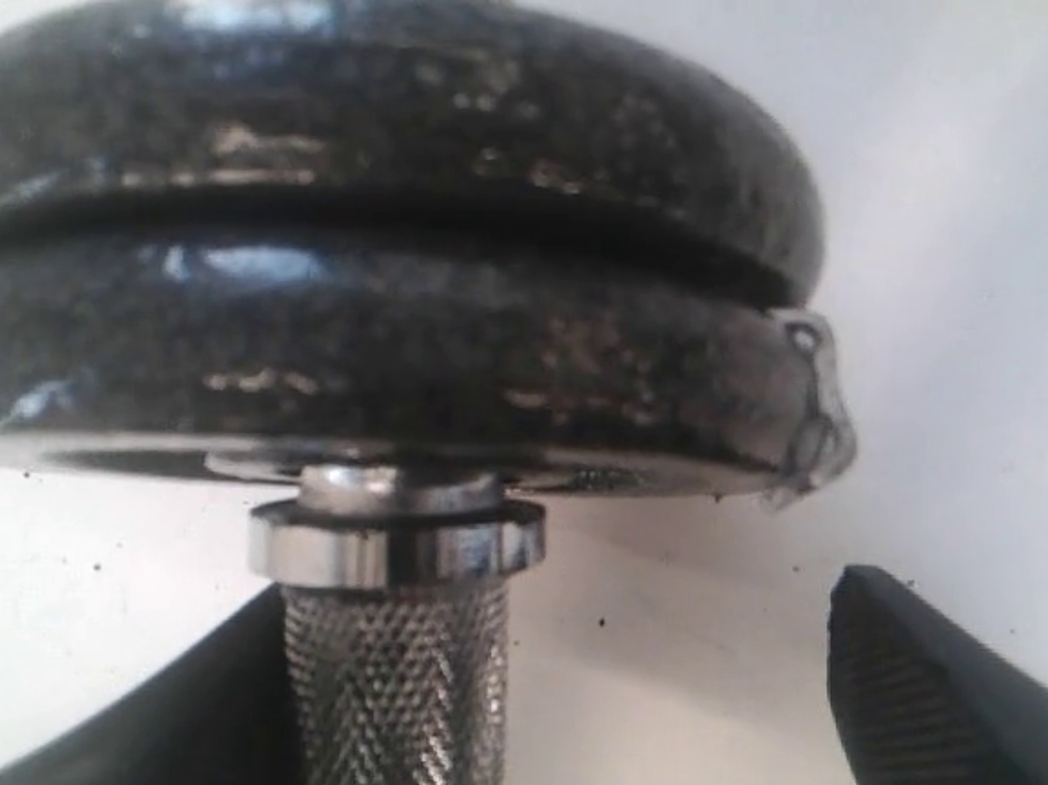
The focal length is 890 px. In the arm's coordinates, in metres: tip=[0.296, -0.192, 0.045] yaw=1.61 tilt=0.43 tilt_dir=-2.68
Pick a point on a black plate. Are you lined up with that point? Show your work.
Black plate: pixel (392, 127)
Going straight down, the gripper lands at: (608, 593)
Gap right in the picture: about -0.001 m
Gap up in the picture: about 0.047 m
Picture right, in the arm's axes = (cos(yaw), sin(yaw)) = (cos(1.61), sin(1.61)) = (-0.039, 0.999)
Picture up, in the arm's axes = (-sin(yaw), cos(yaw)) = (-0.999, -0.039)
Move = gap right * picture right + gap up * picture up = -0.001 * (-0.039, 0.999) + 0.047 * (-0.999, -0.039) = (-0.047, -0.003) m
New position = tip + move = (0.296, -0.192) + (-0.047, -0.003) = (0.249, -0.195) m
Distance to move = sqrt((-0.047)^2 + (-0.003)^2) = 0.047 m
Lined up (within 0.02 m)? 0.047 >= 0.02, so no
